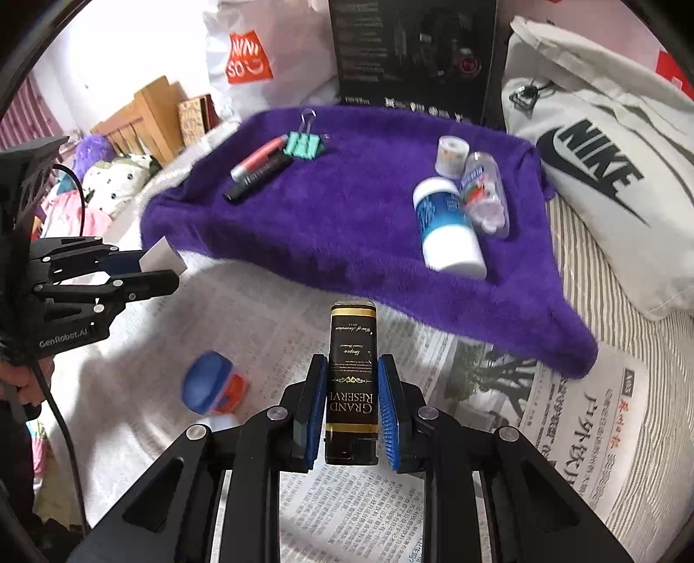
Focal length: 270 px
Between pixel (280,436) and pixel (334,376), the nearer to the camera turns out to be pixel (280,436).
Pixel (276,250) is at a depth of 16.4 cm.
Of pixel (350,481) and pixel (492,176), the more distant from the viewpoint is pixel (492,176).
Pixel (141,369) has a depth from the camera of 15.3 cm.
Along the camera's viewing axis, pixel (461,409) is 13.0 cm out.
